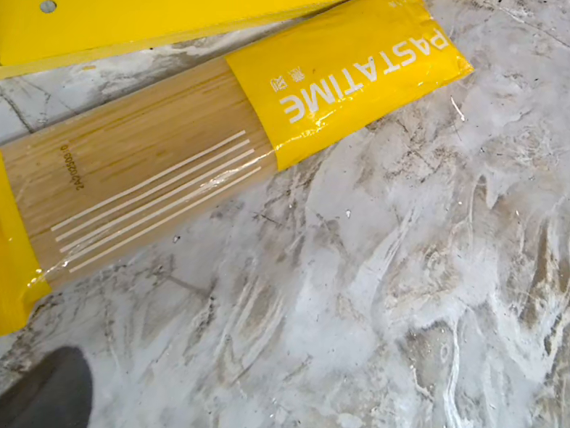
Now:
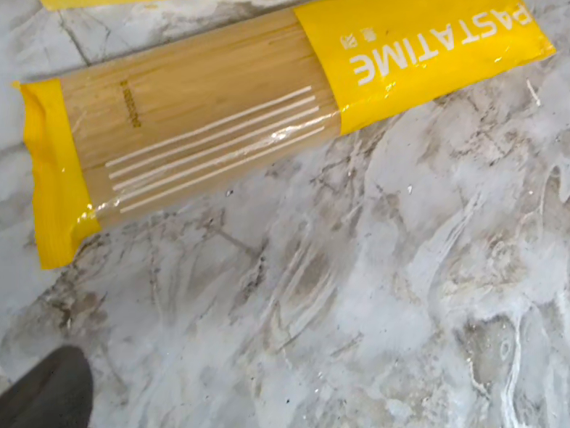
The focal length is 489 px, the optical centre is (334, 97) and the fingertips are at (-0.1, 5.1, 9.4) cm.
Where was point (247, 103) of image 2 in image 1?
[186, 153]
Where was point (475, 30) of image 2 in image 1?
[395, 60]
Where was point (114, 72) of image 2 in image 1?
[55, 137]
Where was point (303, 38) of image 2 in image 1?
[235, 85]
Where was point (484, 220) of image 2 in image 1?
[419, 234]
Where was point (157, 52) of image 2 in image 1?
[96, 112]
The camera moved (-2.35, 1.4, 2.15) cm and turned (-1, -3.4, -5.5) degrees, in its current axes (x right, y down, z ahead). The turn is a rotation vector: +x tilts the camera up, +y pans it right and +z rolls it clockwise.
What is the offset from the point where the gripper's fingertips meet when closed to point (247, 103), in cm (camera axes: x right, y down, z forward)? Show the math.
Same point in image 1: (186, 153)
Lens distortion: small
Without the rotation = (186, 153) rotated by (1, 3.4, 5.5) degrees = (213, 131)
Disparity in x = 213 - 247 = -34 px
Pixels from centre = 213 - 334 = -121 px
Depth = (focal length * move right - pixels from centre * move ahead) / disparity = (489 * (-2.35) - (-121) * 2.15) / (-34) = (-1149.15 - (-260.15)) / (-34) = -889 / (-34) = 26.1 cm
Right of the camera = (x - centre x) * depth / focal length = (247 - 334) * 26.1 / 489 = -4.6 cm
Down from the camera = (y - centre y) * depth / focal length = (103 - 97) * 26.1 / 489 = 0.3 cm
From the fingertips = (right, down, depth) - fingertips = (-4.6, 0.3, 26.1) - (-0.1, 5.1, 9.4) = (-4.5, -4.8, 16.7) cm
Would the fingertips close on that exact spot? no
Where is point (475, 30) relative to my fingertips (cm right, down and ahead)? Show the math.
Same point in image 1: (395, 60)
Lens distortion: small
Without the rotation = (395, 60) rotated by (1, 3.4, 5.5) degrees = (429, 59)
Disparity in x = 429 - 475 = -46 px
Pixels from centre = 429 - 334 = 95 px
Depth = (focal length * move right - pixels from centre * move ahead) / disparity = (489 * (-2.35) - 95 * 2.15) / (-46) = (-1149.15 - 204.25) / (-46) = -1353.4 / (-46) = 29.4 cm
Right of the camera ~ 8.4 cm
Down from the camera ~ -3.7 cm
From the fingertips = (right, down, depth) - fingertips = (8.4, -3.7, 29.4) - (-0.1, 5.1, 9.4) = (8.5, -8.8, 20.0) cm
Would the fingertips close on that exact spot? no
